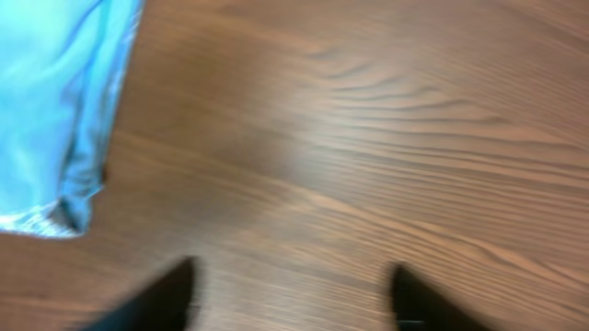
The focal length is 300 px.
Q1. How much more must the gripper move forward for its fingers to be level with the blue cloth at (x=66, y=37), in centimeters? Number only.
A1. 15.0

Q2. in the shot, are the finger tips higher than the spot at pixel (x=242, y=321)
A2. yes

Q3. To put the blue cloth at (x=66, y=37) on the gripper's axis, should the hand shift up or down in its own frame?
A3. up

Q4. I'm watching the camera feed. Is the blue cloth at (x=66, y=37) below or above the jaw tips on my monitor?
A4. above

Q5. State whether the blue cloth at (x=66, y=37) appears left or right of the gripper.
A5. left

